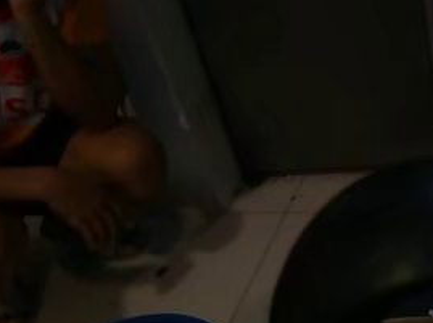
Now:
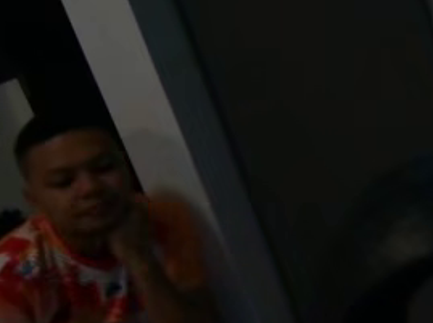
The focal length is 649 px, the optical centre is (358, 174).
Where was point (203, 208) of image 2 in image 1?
out of view
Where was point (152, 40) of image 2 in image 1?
out of view
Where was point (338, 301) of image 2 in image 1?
on the gripper
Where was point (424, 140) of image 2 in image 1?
out of view
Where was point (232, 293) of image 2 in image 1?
[143, 52]
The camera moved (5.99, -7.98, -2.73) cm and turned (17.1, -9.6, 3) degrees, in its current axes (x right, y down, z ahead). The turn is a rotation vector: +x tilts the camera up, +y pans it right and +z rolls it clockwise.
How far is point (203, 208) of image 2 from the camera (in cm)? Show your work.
Match in image 1: out of view, so can't triangulate
Estimated depth ~ 128.9 cm
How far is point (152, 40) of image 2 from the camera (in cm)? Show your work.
Match in image 1: out of view, so can't triangulate
Estimated depth ~ 121.7 cm
